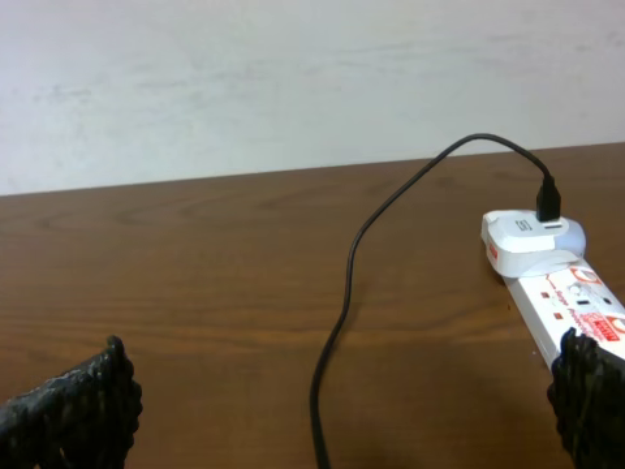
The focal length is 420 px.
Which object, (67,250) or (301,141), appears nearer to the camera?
(67,250)

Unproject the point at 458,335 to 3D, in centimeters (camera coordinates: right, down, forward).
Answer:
(11.1, 7.6, 31.4)

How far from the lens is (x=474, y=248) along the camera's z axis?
401 mm

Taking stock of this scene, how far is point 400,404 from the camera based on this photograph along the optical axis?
274 millimetres

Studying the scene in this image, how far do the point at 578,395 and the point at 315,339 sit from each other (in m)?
0.26

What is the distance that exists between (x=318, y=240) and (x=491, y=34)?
338mm

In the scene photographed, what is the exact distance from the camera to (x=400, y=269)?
0.39 meters

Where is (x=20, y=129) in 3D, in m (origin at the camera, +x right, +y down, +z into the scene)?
(-0.413, -0.149, 0.618)

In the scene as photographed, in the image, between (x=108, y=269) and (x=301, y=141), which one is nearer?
(x=108, y=269)

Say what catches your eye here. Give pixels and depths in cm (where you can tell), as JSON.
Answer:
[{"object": "cable", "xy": [348, 293]}, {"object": "white wall", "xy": [314, 78], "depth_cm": 55.2}, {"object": "socket", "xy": [582, 304], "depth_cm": 28.8}]

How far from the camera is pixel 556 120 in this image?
55.5 cm

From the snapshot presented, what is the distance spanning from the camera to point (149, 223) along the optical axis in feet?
1.77

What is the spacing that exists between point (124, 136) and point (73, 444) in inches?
23.69

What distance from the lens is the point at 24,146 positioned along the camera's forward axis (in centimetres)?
63.1

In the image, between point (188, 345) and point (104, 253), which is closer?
point (188, 345)

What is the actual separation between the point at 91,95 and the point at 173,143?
11.9 cm

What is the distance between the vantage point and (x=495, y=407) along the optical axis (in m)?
0.26

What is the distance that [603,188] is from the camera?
45.7cm
